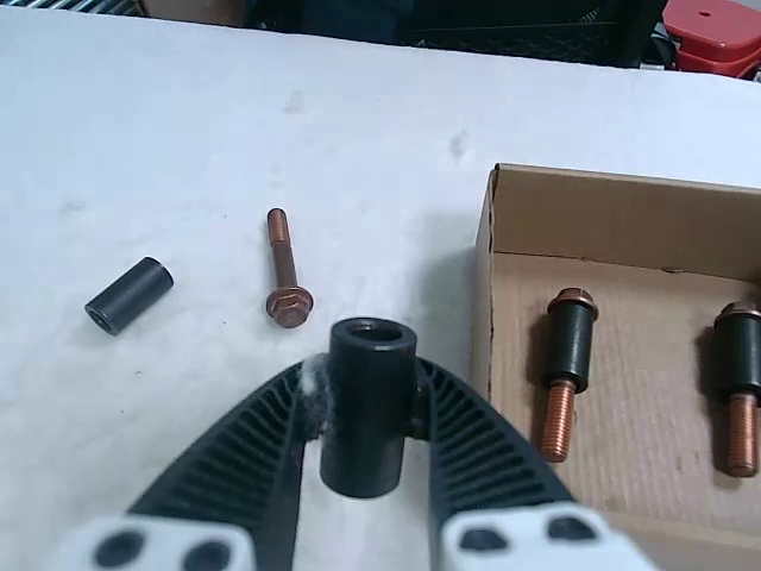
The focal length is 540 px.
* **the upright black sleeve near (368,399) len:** 4.1 cm
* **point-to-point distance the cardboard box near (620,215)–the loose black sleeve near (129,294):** 21.8 cm
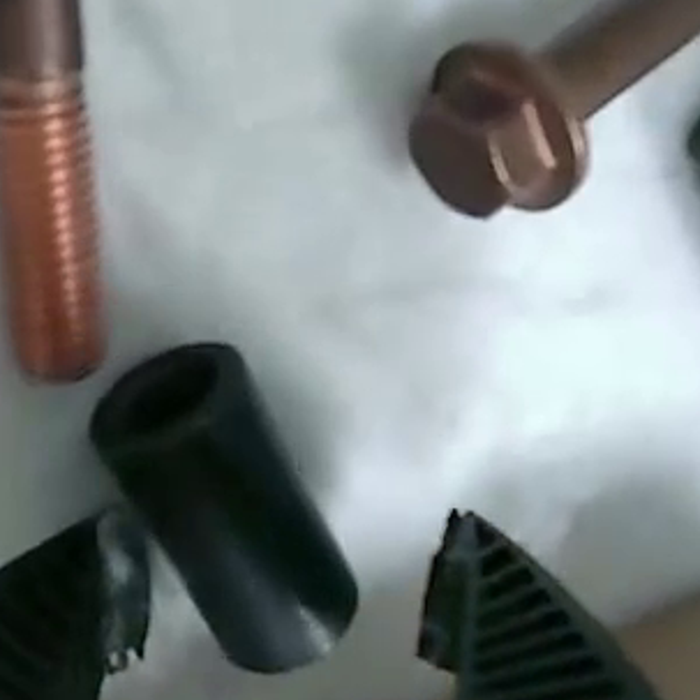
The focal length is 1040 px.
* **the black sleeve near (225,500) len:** 4.0 cm
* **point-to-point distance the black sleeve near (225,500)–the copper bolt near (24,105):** 4.5 cm
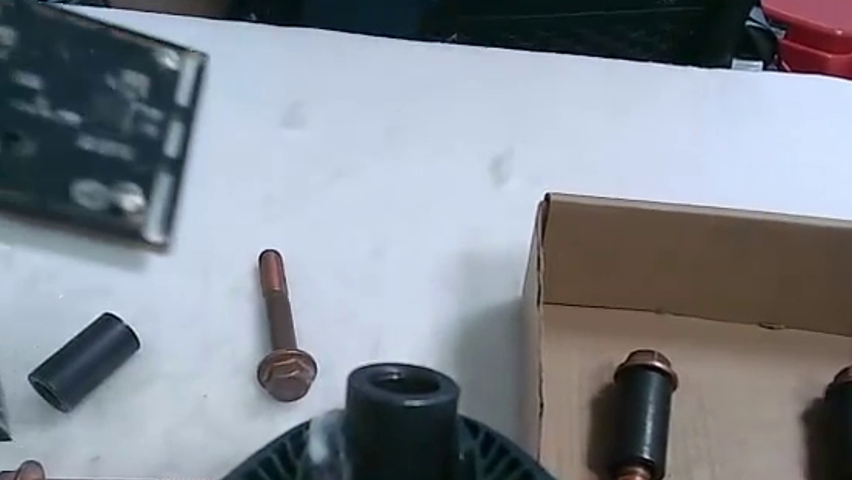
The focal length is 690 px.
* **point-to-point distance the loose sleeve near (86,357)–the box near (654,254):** 20.1 cm
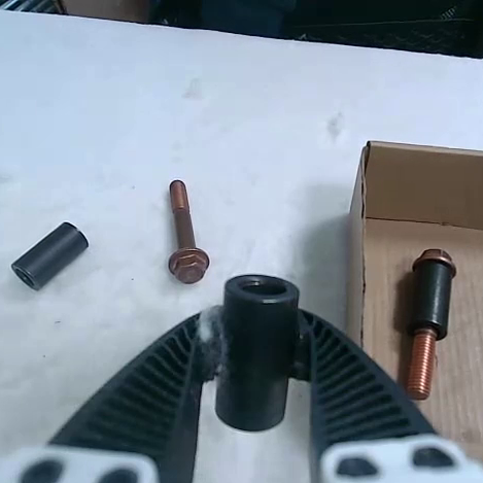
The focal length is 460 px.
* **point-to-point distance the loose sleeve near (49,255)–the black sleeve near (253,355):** 16.0 cm
